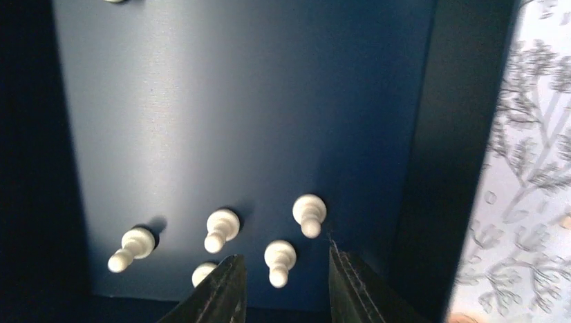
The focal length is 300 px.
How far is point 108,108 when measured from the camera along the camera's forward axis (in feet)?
0.45

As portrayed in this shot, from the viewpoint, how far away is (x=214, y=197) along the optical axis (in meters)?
0.14

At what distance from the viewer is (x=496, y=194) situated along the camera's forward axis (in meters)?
0.14

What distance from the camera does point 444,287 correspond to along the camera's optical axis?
0.334ft

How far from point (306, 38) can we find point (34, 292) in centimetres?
18.0

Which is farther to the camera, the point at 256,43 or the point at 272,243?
the point at 272,243

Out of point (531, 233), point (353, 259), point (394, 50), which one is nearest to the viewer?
point (353, 259)

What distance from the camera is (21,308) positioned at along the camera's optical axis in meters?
0.14

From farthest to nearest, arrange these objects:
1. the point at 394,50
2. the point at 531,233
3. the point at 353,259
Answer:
the point at 531,233, the point at 394,50, the point at 353,259

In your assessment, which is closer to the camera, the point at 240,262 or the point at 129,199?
the point at 240,262

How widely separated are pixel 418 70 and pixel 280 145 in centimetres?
6.9

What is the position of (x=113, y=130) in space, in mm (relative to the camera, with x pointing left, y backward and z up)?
(81, -139, 14)

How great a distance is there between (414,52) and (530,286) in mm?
139

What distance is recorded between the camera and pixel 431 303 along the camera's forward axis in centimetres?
11.0

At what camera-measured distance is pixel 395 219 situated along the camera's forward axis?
0.475 feet

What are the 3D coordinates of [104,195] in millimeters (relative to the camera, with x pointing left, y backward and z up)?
(90, -147, -17)

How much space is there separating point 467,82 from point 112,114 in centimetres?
14.6

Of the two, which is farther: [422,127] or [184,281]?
[184,281]

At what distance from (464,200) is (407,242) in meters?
0.05

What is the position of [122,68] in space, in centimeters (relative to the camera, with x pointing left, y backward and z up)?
(7.3, -13.2, 4.1)

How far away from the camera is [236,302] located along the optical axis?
0.270 ft

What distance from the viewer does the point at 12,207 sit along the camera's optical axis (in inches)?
5.43

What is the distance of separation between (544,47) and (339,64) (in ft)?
0.29
